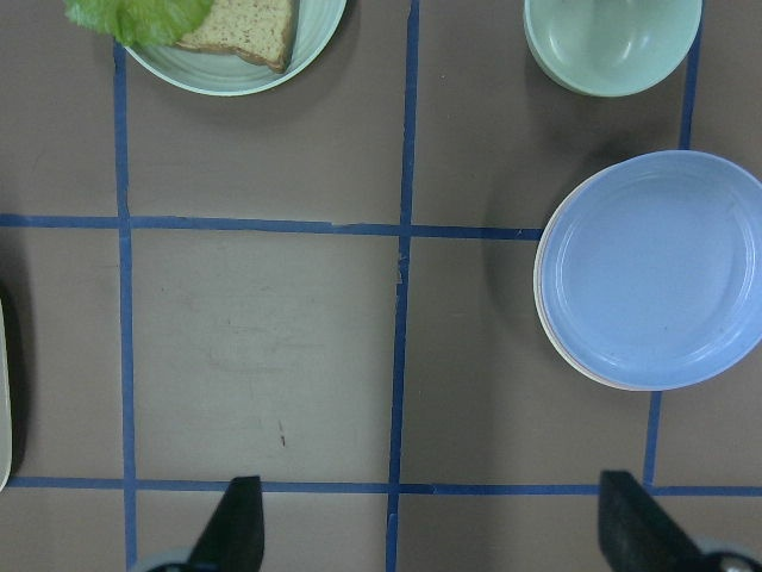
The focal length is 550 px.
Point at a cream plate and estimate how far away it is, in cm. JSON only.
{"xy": [207, 74], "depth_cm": 45.3}
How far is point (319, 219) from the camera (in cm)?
48.1
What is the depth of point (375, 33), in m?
0.463
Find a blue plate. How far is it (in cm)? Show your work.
Location: (649, 262)
Opposite edges: (648, 155), (648, 389)
Size in pixels = 389 - 155 = 234 px
True size: about 20.1 cm
Distance from the camera = focal length * true size / size in pixels = 550 * 20.1 / 234 = 47.2 cm
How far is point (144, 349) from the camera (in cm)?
49.1
